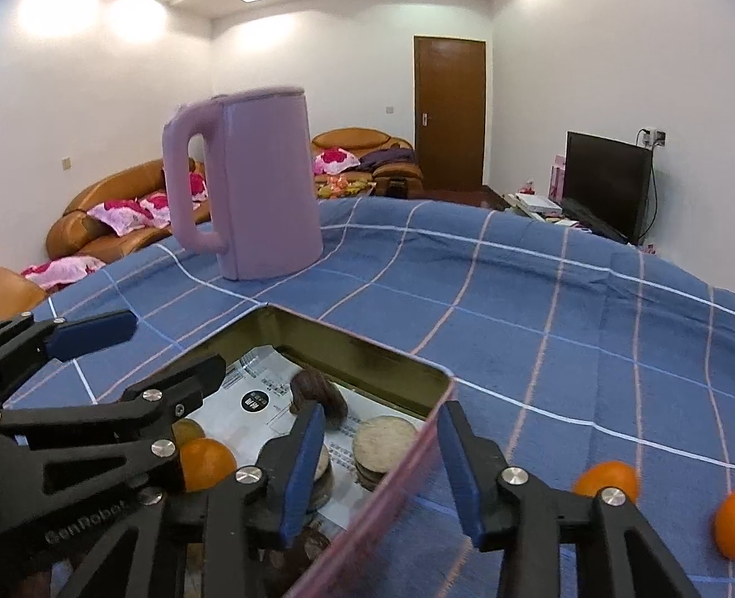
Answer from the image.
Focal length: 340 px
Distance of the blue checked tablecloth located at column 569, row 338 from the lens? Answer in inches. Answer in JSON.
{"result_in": 10.0}
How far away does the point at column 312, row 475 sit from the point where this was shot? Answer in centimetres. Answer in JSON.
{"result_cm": 9.1}
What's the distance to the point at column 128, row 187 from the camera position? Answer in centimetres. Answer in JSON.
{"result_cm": 216.9}
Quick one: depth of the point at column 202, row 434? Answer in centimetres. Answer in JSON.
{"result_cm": 17.3}
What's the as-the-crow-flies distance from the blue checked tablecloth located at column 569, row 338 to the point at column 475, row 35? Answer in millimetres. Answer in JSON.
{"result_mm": 4523}
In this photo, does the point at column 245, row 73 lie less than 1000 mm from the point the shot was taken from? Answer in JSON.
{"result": false}
